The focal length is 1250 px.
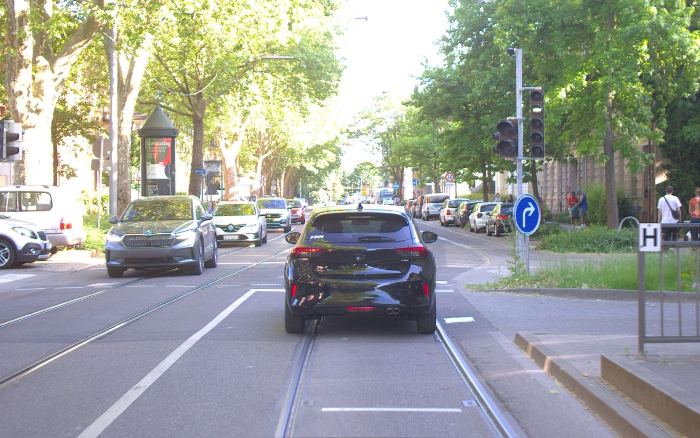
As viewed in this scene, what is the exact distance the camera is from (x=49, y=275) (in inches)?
1025

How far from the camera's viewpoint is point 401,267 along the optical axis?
43.6 ft

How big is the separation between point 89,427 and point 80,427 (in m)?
0.07

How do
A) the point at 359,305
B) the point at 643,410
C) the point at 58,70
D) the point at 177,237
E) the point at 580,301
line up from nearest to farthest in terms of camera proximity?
the point at 643,410
the point at 359,305
the point at 580,301
the point at 177,237
the point at 58,70

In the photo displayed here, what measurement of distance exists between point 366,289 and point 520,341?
1.68 m

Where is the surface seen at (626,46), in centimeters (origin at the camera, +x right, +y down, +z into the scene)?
(775, -465, 3474)

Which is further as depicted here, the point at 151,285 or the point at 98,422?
the point at 151,285

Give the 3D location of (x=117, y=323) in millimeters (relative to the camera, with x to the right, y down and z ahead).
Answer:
(-2846, 1330, 15440)

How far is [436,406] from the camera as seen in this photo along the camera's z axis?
9.29 meters

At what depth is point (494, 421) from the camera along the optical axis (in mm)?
8734

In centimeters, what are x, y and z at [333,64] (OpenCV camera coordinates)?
(-75, -796, 6699)

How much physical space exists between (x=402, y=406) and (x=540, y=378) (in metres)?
1.66

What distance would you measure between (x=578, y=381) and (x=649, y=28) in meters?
25.3

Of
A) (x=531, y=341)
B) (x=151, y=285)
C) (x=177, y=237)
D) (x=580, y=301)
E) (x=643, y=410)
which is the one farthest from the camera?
(x=177, y=237)

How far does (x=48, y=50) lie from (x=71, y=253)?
6074 millimetres

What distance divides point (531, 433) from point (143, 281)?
1530 cm

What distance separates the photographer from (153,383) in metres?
10.2

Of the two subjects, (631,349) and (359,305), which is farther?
(359,305)

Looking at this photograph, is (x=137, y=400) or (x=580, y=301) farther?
(x=580, y=301)

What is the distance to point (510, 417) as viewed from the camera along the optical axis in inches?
347

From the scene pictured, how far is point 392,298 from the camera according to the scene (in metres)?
13.1

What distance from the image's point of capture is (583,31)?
36.7 meters

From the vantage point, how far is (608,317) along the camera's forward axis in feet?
49.6
